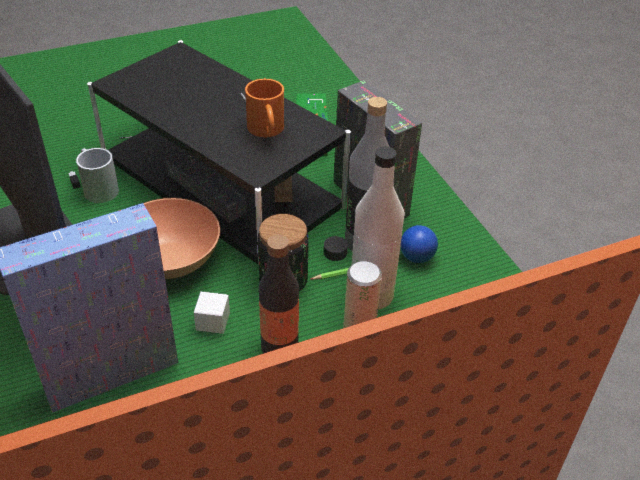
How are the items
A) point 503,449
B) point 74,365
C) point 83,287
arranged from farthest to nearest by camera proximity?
1. point 503,449
2. point 74,365
3. point 83,287

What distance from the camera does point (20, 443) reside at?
0.807 m

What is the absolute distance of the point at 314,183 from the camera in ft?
5.018

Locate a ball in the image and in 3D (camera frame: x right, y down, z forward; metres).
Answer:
(419, 244), at (0.173, 0.008, 1.354)

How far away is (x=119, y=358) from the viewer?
115.0cm

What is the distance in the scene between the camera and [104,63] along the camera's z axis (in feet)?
6.128

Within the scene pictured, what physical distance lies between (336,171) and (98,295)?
620 millimetres

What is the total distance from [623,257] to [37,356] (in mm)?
804

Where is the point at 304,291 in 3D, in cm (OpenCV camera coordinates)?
(-2.7, 8.9, 134.3)

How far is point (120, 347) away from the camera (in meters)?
1.136

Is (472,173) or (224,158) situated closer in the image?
(224,158)

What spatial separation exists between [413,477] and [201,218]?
57.7cm

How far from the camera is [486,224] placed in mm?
2487

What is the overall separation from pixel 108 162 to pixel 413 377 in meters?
0.747

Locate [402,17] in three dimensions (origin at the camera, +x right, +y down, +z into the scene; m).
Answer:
(0.368, -0.993, 3.483)

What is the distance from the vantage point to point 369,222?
1189 mm

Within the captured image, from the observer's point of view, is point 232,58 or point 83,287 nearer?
point 83,287

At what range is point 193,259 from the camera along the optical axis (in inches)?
54.53
